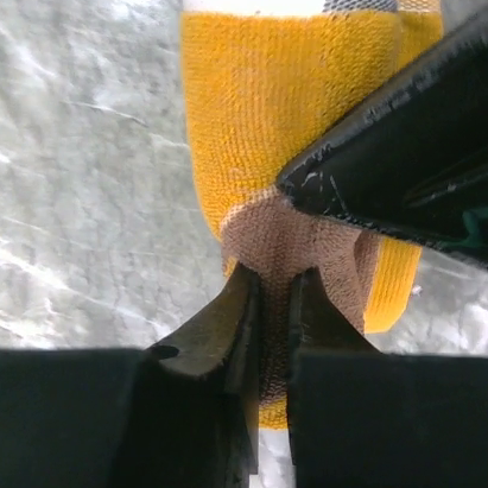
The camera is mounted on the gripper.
Prompt: How far sideways must you move the gripper to be aligned with the brown-and-yellow towel seen at 285,49?
Response: Right by 3 mm.

Prompt: How close are the fingertips to the yellow cloth seen at 270,80, distance-wise?
Response: About 64 mm.

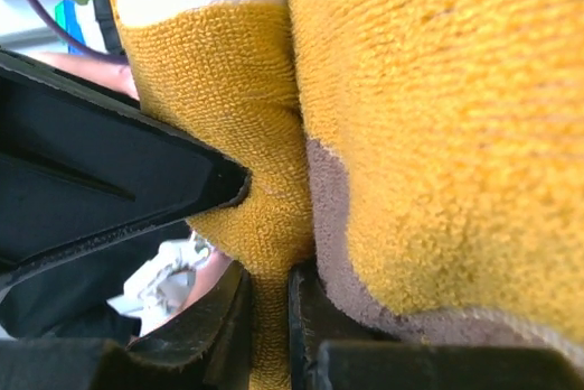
Prompt: How far sideways must you move the gripper to be aligned with the yellow cloth seen at 213,68?
Response: Left by 14 mm.

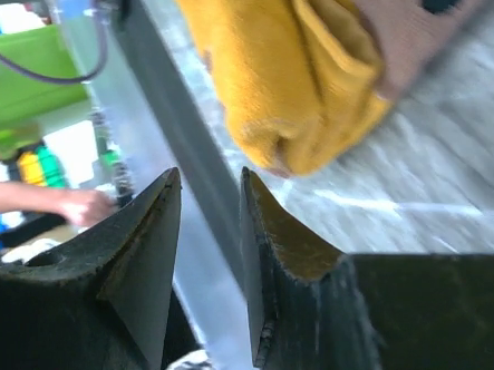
Prompt: How far sideways must you move the gripper to be aligned with the brown-and-yellow towel seen at 321,15?
Response: Right by 40 mm.

